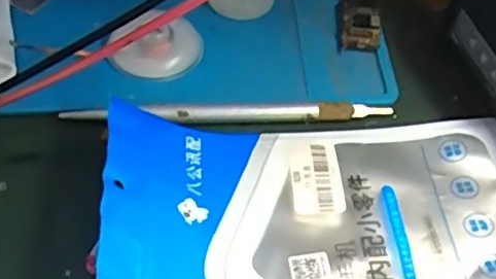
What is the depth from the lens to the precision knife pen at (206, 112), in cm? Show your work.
Edge pixels: (58, 116), (394, 112)
True span parallel to the image plane ~ 14.7 cm
Span in the image = sqrt((394 - 58)**2 + (116 - 112)**2) = 336 px
Focal length ~ 600 px
Distance from the camera = focal length * true span / span in the image = 600 * 14.7 / 336 = 26.2 cm
